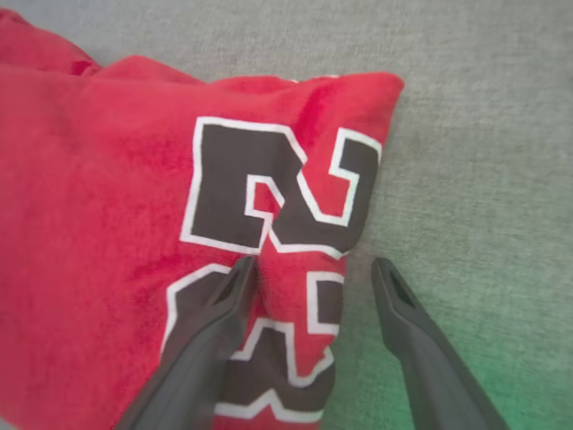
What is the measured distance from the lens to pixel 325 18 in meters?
0.131

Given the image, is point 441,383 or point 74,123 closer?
point 441,383

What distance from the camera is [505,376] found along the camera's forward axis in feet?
0.262

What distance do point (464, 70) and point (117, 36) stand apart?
0.654 ft

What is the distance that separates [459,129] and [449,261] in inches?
1.82

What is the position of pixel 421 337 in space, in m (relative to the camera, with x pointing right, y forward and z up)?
(0.032, 0.068, -0.029)

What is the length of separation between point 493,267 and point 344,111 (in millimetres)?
67

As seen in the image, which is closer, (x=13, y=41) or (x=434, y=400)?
(x=434, y=400)

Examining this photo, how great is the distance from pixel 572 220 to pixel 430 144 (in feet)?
0.159

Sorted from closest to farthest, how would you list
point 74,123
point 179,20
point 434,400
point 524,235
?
point 434,400, point 524,235, point 74,123, point 179,20

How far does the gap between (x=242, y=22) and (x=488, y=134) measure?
0.126 m

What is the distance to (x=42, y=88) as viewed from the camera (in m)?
0.125

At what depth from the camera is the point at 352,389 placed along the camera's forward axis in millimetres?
94

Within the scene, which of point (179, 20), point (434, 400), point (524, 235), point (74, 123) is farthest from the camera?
point (179, 20)

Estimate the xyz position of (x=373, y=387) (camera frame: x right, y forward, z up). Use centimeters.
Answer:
(2.8, 9.2, -5.5)

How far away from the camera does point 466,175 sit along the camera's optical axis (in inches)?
3.71

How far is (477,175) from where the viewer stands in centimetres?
9.3

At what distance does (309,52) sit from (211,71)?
5.0 centimetres

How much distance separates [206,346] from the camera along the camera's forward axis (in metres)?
0.072

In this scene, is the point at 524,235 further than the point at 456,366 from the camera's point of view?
Yes

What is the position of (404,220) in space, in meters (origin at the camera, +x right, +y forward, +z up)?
(0.040, 0.098, -0.002)

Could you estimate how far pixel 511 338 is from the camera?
0.266 ft

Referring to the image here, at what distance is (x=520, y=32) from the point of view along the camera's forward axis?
0.326 ft
